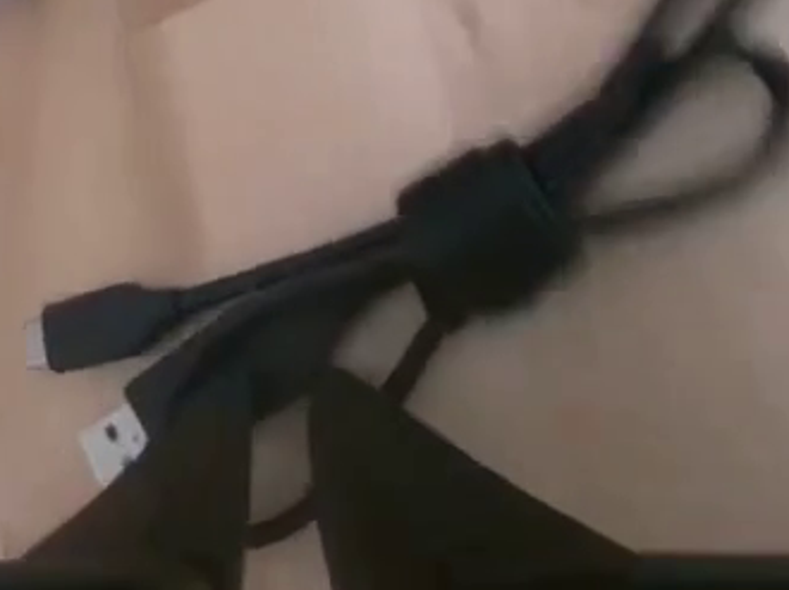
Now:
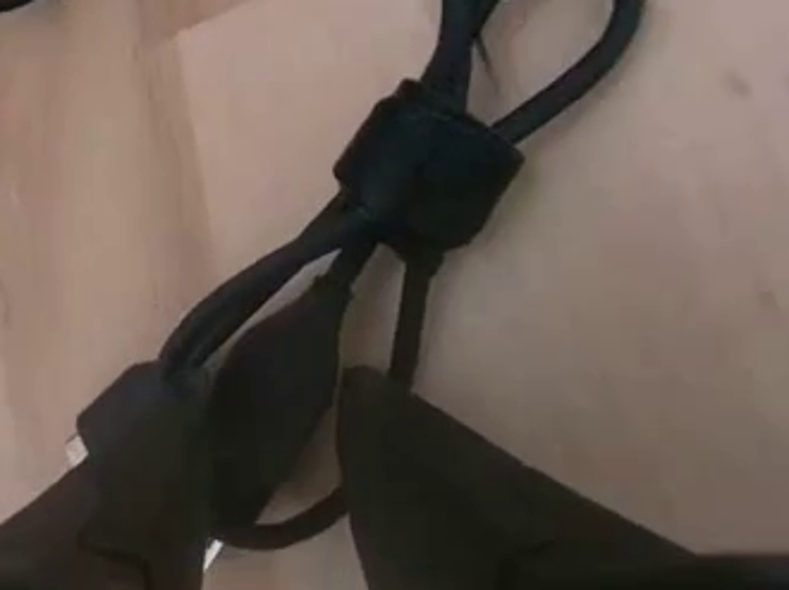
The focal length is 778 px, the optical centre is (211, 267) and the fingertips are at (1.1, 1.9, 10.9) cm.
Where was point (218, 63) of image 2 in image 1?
[206, 50]
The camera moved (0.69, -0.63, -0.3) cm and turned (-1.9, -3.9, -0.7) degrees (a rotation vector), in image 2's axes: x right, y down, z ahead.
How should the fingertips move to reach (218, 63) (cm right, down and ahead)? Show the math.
Same point in image 1: (206, 50)
Lens distortion: small
With the camera's turn undone = (206, 50) rotated by (1.9, 3.9, 0.7) degrees = (262, 22)
Shift in x = 262 - 218 = 44 px
Pixels from centre = 262 - 211 = 51 px
Depth = (focal length * move right - pixels from centre * move ahead) / shift = (778 * 0.69 - 51 * (-0.3)) / 44 = (536.82 - (-15.3)) / 44 = 552.12 / 44 = 12.5 cm
Right of the camera = (x - centre x) * depth / focal length = (218 - 211) * 12.5 / 778 = 0.1 cm
Down from the camera = (y - centre y) * depth / focal length = (63 - 267) * 12.5 / 778 = -3.3 cm
Offset = (right, down, depth) - fingertips = (0.1, -3.3, 12.5) - (1.1, 1.9, 10.9) = (-1.0, -5.2, 1.6) cm
If I closed now, would that point be between the fingertips? no
